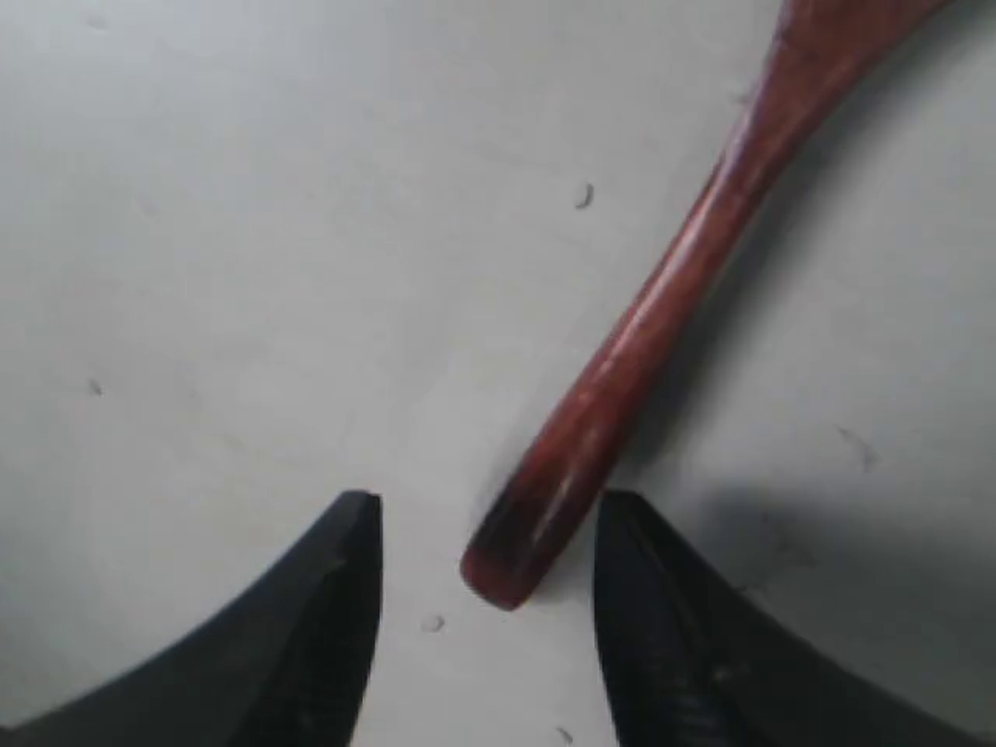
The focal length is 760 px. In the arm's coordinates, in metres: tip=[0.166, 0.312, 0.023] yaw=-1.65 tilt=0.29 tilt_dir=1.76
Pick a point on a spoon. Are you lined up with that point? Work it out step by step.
Spoon: pixel (828, 42)
Going straight down, the gripper lands at: (511, 502)
Offset right in the image ≈ 0.037 m
Offset up in the image ≈ 0.073 m
Image right, in the arm's axes = (cos(yaw), sin(yaw)) = (cos(-1.65), sin(-1.65)) = (-0.079, -0.997)
Image up, in the arm's axes = (-sin(yaw), cos(yaw)) = (0.997, -0.079)
Move = offset right · image right + offset up · image up = 0.037 · (-0.079, -0.997) + 0.073 · (0.997, -0.079) = (0.070, -0.043) m
Goal = tip + move = (0.166, 0.312) + (0.070, -0.043) = (0.236, 0.269) m
Length of the move = √(0.070² + (-0.043)²) = 0.082 m
Lined up (within 0.02 m)? 0.082 ≥ 0.02, so no
